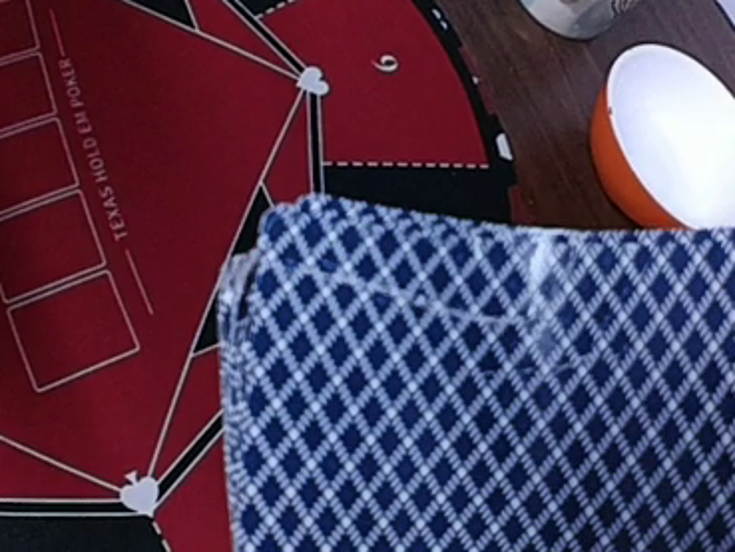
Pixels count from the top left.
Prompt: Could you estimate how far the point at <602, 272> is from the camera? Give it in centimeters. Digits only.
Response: 6.8

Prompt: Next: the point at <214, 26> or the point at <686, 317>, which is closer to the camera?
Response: point at <686, 317>

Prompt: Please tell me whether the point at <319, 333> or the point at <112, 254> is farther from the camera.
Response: point at <112, 254>

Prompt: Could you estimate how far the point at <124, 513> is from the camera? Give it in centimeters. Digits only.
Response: 23.6

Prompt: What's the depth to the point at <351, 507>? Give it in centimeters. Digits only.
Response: 6.5

